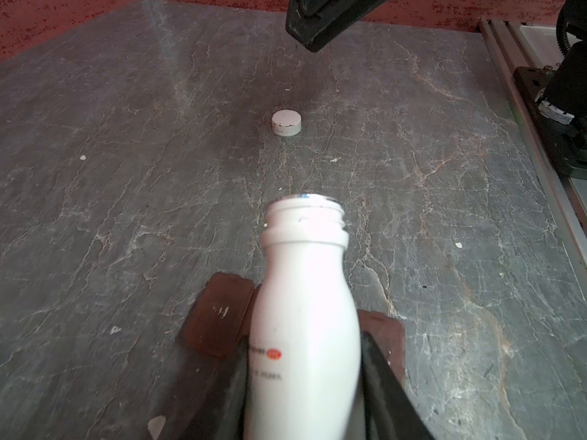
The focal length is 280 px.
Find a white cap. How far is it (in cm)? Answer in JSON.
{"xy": [286, 119], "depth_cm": 29.8}
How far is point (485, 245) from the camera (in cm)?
21.0
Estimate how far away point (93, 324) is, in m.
0.173
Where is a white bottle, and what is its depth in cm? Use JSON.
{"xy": [305, 348], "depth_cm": 7.1}
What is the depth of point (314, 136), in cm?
29.8
